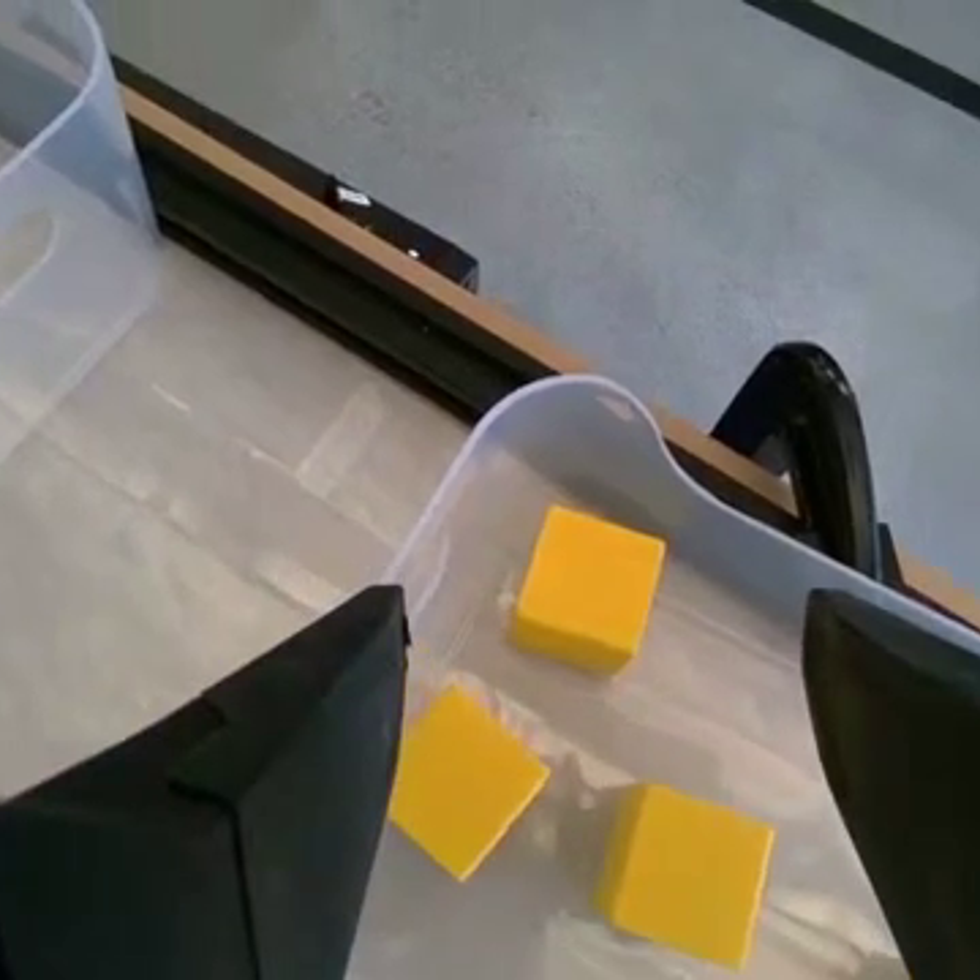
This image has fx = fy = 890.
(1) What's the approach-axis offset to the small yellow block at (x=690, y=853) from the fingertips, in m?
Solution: The small yellow block at (x=690, y=853) is 0.054 m ahead.
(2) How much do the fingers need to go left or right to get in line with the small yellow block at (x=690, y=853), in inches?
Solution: Maybe 1.0 in right.
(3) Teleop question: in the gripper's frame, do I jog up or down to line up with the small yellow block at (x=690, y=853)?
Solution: In the end effector's frame, pointing straight at the small yellow block at (x=690, y=853) requires the gripper to move down.
